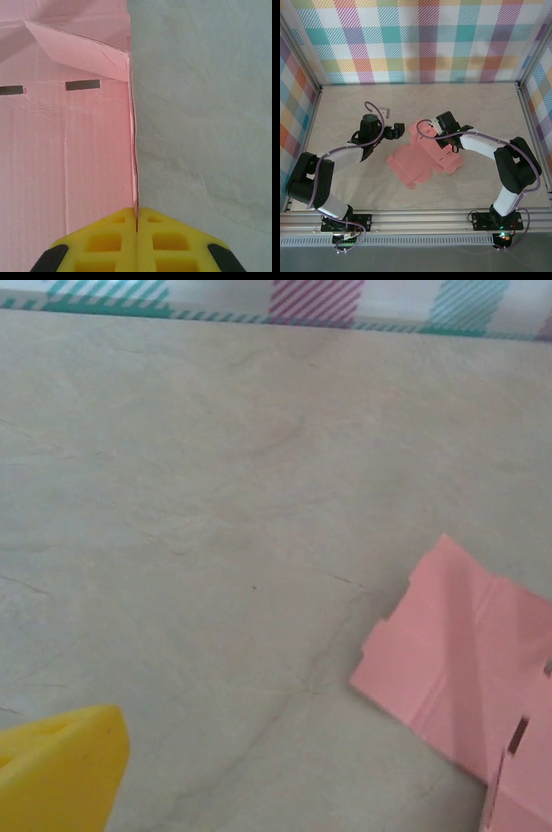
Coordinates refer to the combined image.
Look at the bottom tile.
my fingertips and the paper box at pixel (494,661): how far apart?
about 16.2 cm
